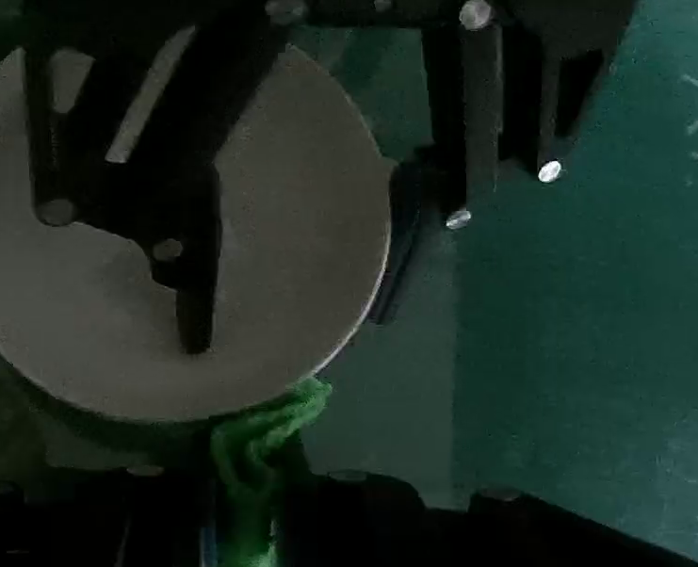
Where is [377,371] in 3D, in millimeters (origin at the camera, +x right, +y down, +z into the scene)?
(10, 30, 235)

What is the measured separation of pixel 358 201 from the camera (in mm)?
201

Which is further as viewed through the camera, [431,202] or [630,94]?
[630,94]

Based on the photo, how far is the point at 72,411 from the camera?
7.77 inches

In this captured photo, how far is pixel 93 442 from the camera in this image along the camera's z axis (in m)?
0.20

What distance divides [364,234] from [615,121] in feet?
0.59

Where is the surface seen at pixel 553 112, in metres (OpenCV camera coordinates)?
(0.053, -0.043, 0.170)

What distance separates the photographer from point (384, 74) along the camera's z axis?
10.78 inches

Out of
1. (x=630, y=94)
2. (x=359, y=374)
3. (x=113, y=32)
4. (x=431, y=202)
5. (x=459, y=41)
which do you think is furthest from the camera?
(x=630, y=94)

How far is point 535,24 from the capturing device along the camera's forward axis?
0.454 feet

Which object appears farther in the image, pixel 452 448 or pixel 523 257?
pixel 523 257

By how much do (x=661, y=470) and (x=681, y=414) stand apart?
0.089ft

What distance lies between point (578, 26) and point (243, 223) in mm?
111

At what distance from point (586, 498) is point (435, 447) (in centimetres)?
6.9

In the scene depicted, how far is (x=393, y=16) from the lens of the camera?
0.13 metres

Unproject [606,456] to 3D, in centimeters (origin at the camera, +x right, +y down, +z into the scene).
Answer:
(10.2, 6.7, 25.7)

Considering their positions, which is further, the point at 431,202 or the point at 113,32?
the point at 431,202

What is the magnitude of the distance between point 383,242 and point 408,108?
0.320ft

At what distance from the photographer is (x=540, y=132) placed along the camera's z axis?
0.17 metres

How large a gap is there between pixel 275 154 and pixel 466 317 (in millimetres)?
95

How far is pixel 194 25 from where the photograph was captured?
0.396 ft

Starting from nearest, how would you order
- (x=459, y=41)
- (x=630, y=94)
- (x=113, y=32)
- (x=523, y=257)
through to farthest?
(x=113, y=32) → (x=459, y=41) → (x=523, y=257) → (x=630, y=94)

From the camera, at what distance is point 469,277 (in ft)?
0.85
